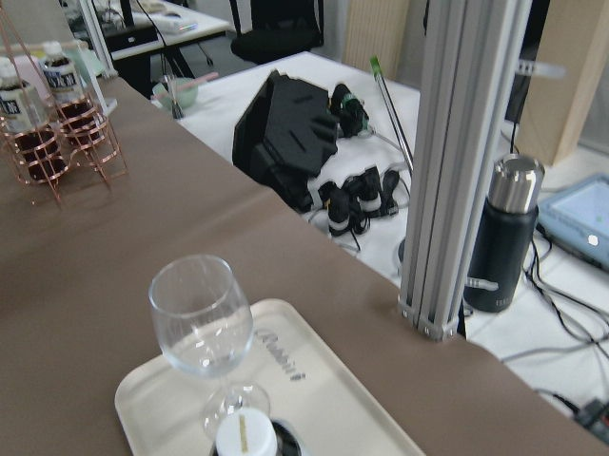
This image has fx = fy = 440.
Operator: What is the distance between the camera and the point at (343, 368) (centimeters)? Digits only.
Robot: 50.9
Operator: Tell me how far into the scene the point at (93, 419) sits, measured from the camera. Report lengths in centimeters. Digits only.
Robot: 47.4
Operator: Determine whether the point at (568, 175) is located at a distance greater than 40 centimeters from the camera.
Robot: Yes.
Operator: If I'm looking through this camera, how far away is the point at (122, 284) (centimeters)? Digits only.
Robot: 64.9
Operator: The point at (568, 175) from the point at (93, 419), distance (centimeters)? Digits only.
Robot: 97.8
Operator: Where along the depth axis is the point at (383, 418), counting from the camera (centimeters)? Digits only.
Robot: 45.8
